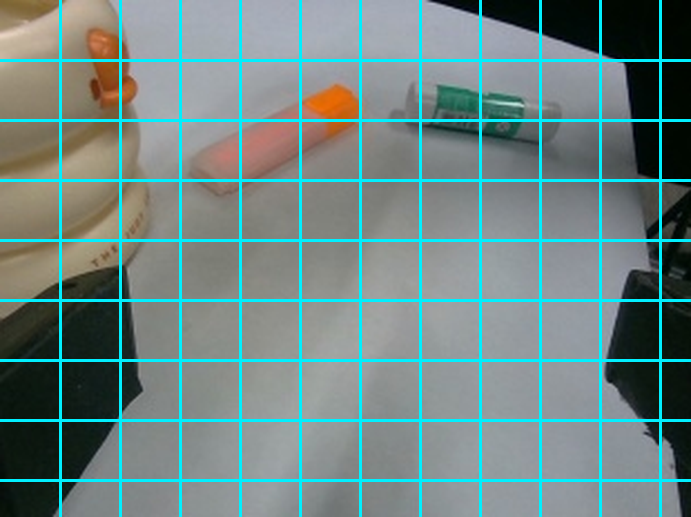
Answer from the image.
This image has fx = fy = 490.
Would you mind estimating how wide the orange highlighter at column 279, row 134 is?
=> 2.7 centimeters
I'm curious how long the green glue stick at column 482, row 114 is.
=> 10.0 centimeters
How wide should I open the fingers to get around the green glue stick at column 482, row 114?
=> 2.6 centimeters
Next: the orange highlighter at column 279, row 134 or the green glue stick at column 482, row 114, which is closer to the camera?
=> the orange highlighter
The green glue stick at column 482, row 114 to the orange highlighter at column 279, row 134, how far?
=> 13.3 centimeters
